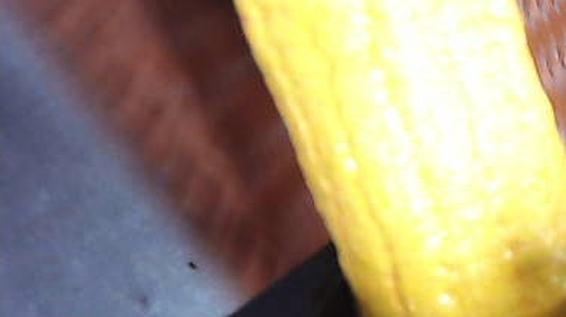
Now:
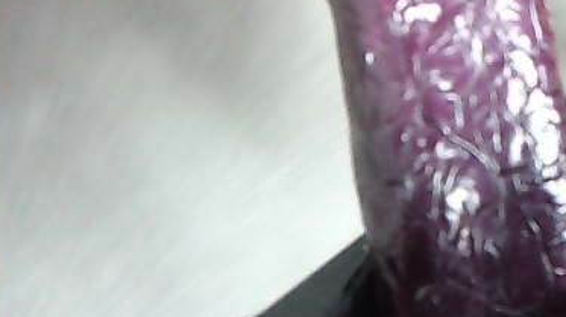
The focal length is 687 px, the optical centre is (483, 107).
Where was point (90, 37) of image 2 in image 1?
out of view
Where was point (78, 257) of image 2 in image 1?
out of view
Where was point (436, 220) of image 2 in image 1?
moved
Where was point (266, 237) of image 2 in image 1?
out of view
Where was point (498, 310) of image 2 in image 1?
moved
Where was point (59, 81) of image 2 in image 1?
out of view
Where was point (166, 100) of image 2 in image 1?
out of view
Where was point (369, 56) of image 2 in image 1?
moved
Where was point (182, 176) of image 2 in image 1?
out of view
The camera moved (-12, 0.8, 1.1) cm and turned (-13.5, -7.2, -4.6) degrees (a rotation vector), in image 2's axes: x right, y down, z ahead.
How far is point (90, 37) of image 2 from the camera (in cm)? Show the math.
In image 1: out of view, so can't triangulate
Depth ≈ 27.4 cm
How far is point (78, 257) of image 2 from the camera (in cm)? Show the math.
In image 1: out of view, so can't triangulate
Depth ≈ 25.8 cm
